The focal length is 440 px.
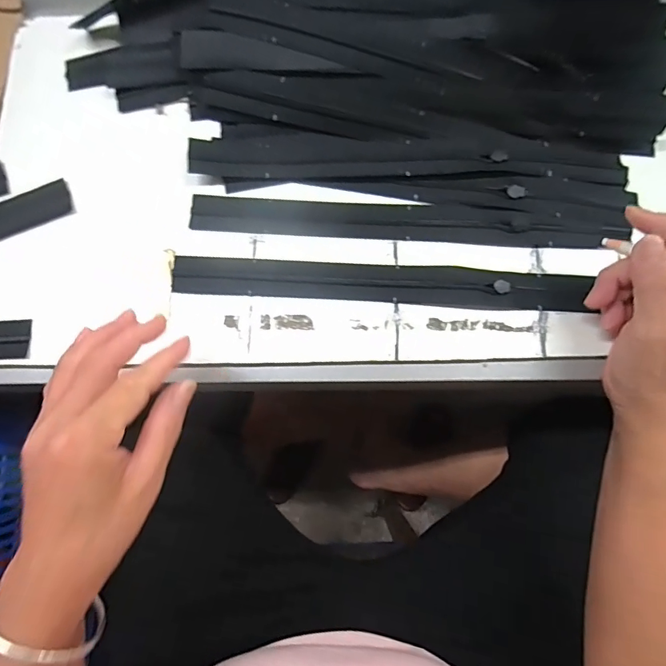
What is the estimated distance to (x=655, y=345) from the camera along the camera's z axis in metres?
0.279

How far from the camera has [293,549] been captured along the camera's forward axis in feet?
1.616

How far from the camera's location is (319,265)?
0.361 metres

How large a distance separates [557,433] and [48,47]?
63.1cm

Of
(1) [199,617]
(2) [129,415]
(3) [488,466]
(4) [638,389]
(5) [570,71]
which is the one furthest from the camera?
(3) [488,466]

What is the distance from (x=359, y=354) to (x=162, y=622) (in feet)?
1.100

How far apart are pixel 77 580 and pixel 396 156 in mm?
357

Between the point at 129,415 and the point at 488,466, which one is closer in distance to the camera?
the point at 129,415

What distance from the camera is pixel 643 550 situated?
30.6 cm

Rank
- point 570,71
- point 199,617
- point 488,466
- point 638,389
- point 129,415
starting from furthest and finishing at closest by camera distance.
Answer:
1. point 488,466
2. point 199,617
3. point 570,71
4. point 638,389
5. point 129,415

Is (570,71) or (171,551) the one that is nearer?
(570,71)

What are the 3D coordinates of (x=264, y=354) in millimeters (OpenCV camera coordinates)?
(-53, 17, 344)

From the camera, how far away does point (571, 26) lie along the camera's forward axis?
0.323 meters

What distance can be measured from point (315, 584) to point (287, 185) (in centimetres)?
41.1

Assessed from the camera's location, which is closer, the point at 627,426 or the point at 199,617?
the point at 627,426

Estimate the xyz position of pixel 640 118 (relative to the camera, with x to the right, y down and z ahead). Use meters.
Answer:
(0.238, -0.166, 0.345)

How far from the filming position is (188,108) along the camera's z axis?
381 millimetres

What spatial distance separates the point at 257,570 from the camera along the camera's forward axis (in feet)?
1.577

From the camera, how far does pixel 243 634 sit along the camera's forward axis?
45.4cm

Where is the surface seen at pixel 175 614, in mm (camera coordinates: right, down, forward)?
(-156, 278, 440)

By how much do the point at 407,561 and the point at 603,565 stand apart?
0.198 m

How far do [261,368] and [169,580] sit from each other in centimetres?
26.8

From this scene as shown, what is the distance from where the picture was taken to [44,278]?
35.7cm
